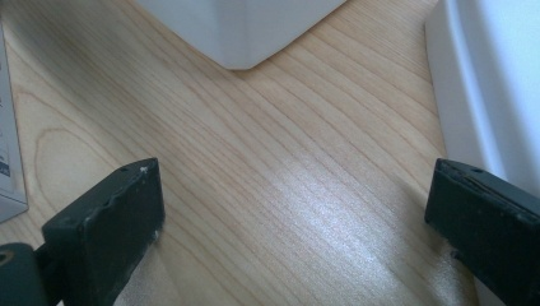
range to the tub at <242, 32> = 101 mm.
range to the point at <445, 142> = 110 mm.
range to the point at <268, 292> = 87 mm.
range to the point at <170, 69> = 129 mm.
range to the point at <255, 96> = 121 mm.
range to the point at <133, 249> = 69 mm.
